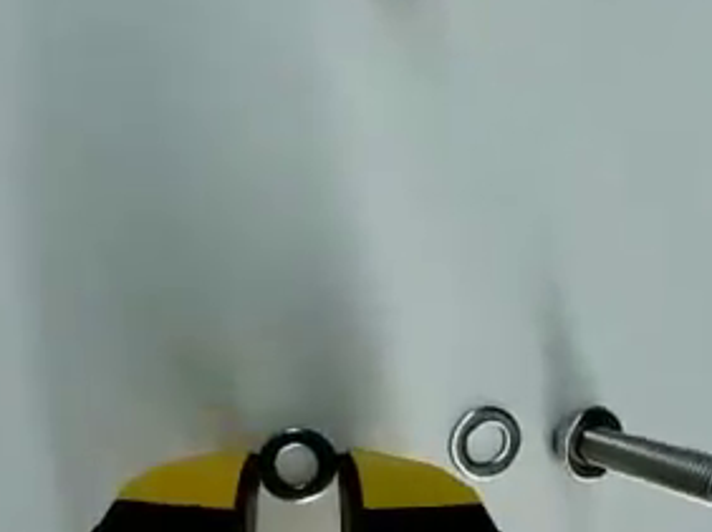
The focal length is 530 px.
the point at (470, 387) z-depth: 14 cm
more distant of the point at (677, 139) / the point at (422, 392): The point at (677, 139)
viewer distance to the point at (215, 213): 13 cm
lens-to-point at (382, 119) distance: 14 cm
